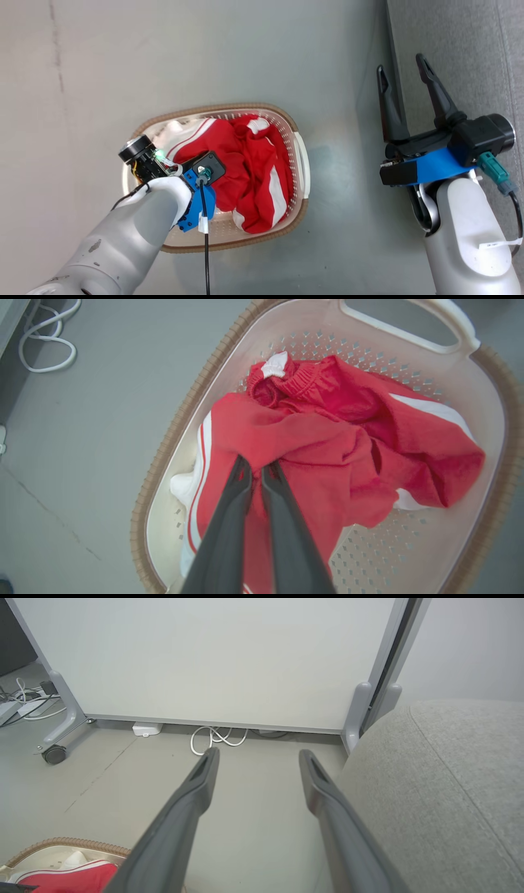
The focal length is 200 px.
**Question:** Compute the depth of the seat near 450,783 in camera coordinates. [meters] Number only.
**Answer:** 0.166

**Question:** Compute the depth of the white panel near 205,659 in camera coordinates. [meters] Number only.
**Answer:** 0.544

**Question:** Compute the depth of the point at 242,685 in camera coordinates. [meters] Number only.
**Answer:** 0.583

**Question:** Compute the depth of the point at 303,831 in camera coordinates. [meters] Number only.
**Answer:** 0.474

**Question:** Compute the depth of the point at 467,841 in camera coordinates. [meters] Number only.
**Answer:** 0.134

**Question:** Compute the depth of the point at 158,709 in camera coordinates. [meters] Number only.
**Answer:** 0.674

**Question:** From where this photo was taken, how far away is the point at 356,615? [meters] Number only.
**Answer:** 0.440

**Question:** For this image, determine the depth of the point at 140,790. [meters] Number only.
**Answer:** 0.558

